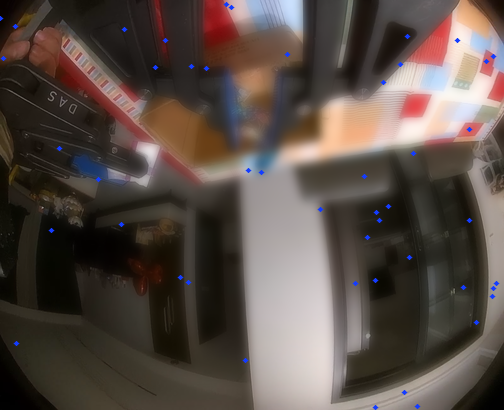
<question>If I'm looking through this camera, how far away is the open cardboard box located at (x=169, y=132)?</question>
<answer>0.28 m.</answer>
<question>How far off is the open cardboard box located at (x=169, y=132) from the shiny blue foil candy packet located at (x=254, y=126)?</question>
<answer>0.23 m.</answer>
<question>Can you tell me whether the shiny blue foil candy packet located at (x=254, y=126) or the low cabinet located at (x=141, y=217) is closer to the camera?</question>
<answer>The shiny blue foil candy packet.</answer>
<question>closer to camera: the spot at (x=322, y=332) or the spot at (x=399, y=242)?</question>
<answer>The spot at (x=322, y=332).</answer>
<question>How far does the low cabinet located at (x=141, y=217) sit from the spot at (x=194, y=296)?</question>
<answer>1.29 m.</answer>
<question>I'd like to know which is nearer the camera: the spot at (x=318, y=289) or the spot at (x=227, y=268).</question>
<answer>The spot at (x=318, y=289).</answer>
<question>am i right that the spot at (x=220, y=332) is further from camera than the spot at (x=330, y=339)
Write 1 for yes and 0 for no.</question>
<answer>1</answer>
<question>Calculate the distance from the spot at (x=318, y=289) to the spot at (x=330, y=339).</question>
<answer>0.37 m.</answer>
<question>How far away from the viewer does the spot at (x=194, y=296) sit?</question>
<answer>2.31 m.</answer>
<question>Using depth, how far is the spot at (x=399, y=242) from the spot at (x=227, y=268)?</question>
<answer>3.28 m.</answer>
